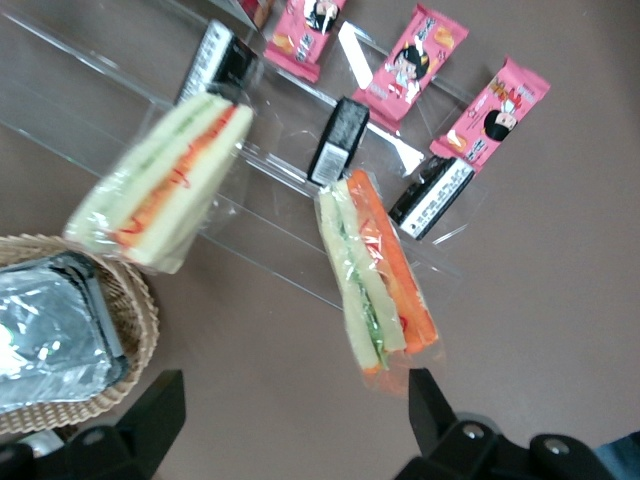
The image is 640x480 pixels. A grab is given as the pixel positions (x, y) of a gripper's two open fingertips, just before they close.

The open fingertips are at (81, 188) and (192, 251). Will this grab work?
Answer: Yes

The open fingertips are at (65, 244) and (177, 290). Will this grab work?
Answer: No

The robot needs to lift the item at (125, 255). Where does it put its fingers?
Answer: [[80, 195], [194, 244]]

